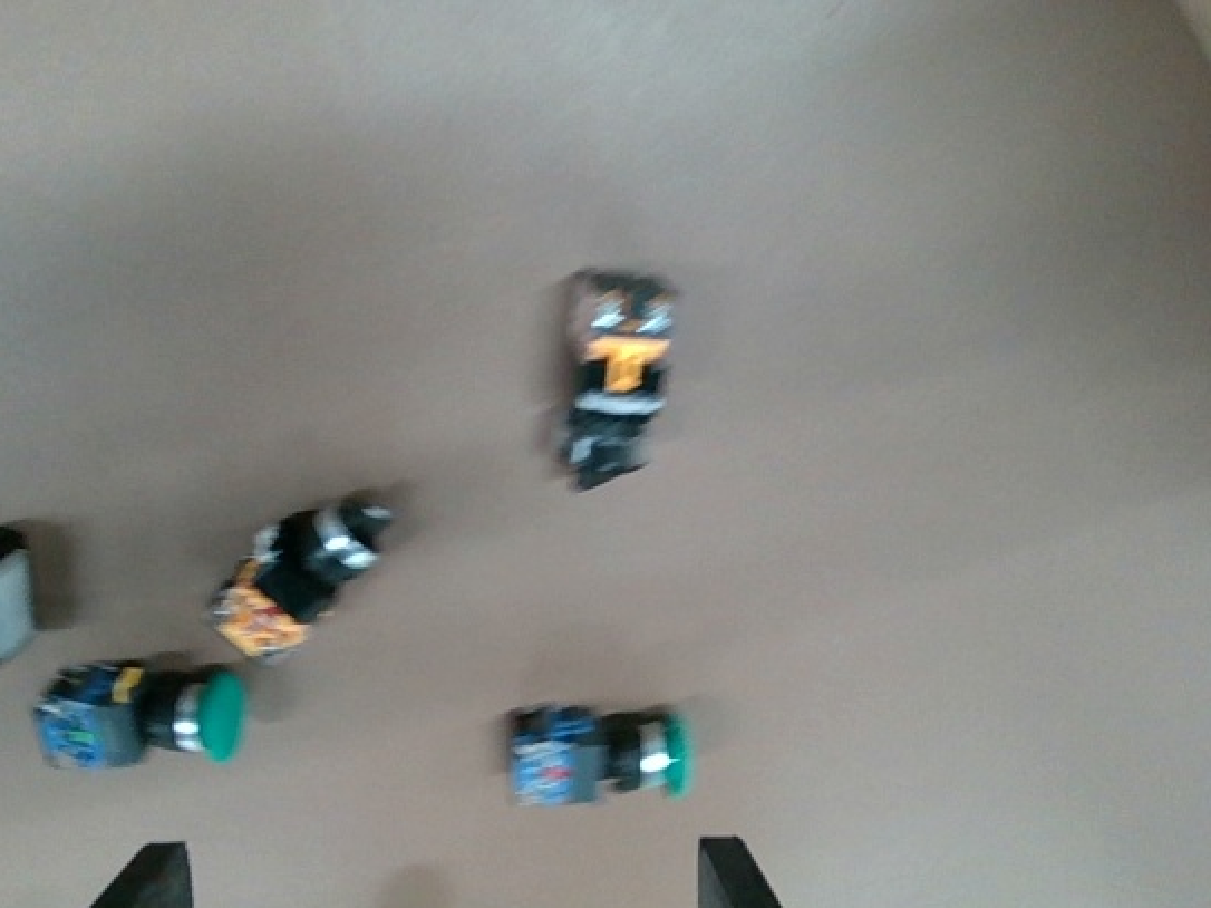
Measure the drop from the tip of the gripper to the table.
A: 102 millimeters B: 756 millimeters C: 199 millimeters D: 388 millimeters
C
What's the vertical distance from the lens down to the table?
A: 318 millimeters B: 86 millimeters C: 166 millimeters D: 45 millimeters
A
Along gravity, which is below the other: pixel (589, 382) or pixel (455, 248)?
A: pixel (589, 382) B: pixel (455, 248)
B
